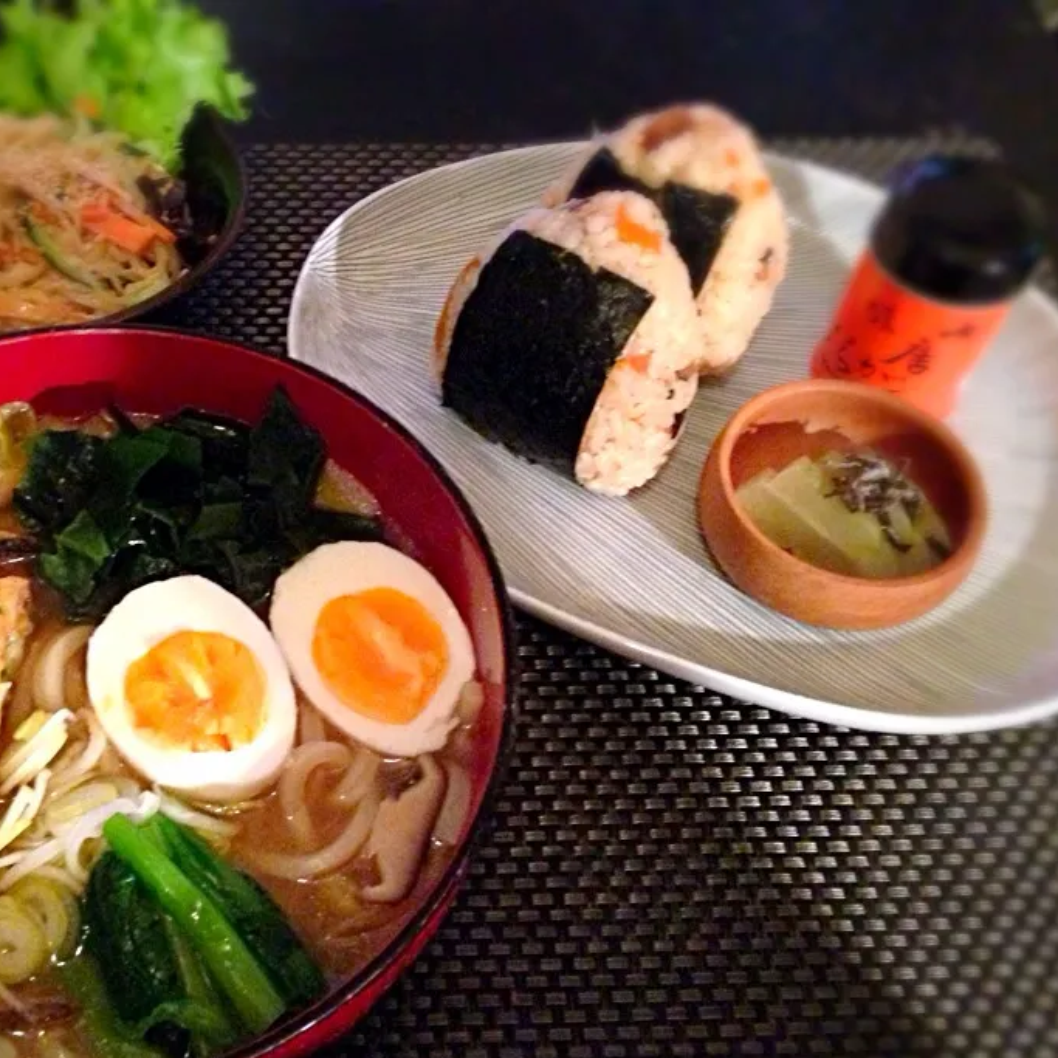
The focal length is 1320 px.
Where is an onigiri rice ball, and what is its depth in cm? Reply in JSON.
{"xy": [577, 341], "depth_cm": 38.8}
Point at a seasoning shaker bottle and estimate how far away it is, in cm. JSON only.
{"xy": [933, 281], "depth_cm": 33.3}
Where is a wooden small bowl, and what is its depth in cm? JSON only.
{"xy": [837, 426], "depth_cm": 38.9}
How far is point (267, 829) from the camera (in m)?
0.361
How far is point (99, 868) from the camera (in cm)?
34.2
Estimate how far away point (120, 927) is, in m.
0.332
